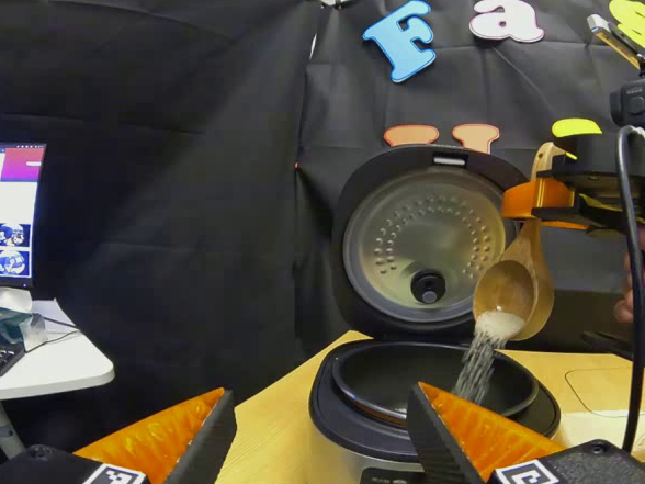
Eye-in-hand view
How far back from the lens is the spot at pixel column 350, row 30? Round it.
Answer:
102 cm
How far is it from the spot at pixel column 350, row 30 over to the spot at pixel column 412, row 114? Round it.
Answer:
50 cm
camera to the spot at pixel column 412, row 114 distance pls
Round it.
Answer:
89 cm
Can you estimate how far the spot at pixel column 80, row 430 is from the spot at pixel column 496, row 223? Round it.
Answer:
101 cm
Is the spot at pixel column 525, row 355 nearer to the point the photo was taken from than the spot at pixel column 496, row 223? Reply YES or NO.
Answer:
NO
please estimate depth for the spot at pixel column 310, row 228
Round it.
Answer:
102 cm
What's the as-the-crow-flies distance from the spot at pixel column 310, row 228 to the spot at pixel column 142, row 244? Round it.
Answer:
48 cm
